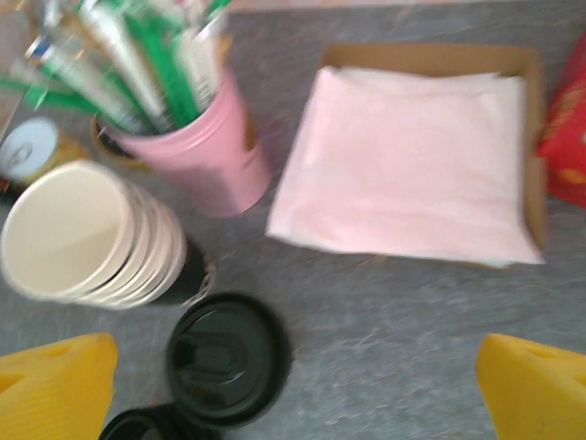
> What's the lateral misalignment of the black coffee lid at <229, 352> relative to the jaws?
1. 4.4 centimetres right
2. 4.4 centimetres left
2. 4.4 centimetres left
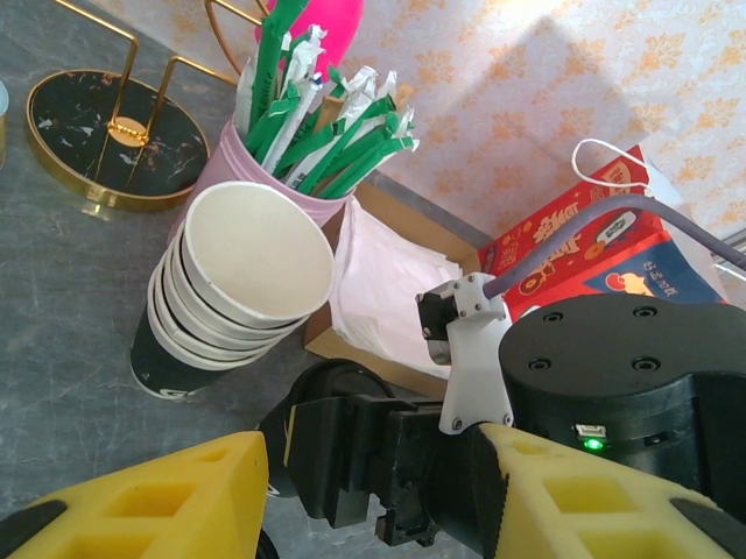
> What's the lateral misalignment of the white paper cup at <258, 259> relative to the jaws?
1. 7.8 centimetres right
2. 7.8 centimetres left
2. 7.8 centimetres left
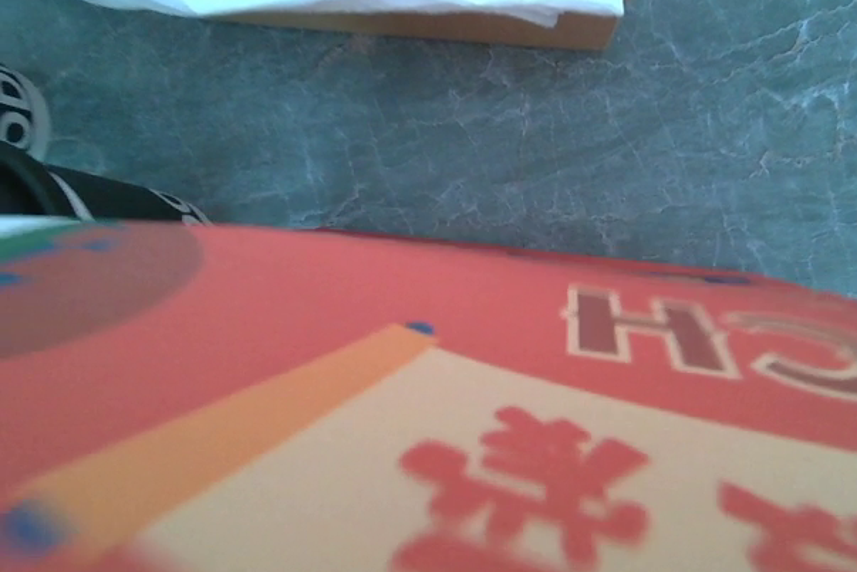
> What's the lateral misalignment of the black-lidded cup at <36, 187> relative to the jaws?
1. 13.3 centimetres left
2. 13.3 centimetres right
1. 13.3 centimetres left
